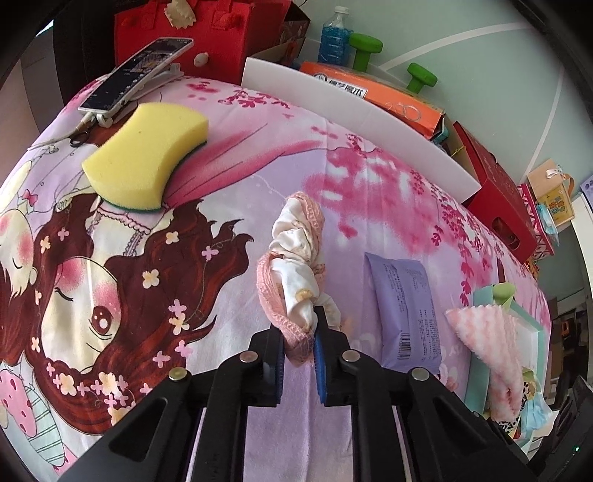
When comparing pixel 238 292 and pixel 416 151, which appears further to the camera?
pixel 416 151

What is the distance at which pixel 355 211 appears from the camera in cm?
19.6

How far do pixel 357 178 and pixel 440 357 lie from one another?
0.18 m

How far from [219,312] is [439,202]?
293 millimetres

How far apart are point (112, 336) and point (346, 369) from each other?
0.447 feet

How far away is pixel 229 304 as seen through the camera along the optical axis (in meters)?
0.13

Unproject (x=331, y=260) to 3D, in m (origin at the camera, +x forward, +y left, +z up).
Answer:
(0.168, -0.026, -0.004)

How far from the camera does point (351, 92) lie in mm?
263

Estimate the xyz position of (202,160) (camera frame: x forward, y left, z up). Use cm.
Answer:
(16.9, 7.8, 8.0)

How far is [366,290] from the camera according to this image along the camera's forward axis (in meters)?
0.17

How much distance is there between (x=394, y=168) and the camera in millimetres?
249

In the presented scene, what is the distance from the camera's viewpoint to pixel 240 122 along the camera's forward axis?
20.0 cm

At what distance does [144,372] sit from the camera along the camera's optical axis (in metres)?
0.10

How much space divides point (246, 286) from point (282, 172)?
104mm

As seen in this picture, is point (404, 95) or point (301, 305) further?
point (404, 95)

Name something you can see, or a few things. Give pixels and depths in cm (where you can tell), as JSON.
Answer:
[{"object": "yellow sponge", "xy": [146, 155], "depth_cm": 12.0}, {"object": "cartoon-print sheet", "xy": [229, 193], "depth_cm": 16.5}, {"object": "phone", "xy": [137, 74]}]

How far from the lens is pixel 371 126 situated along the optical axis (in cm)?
26.3
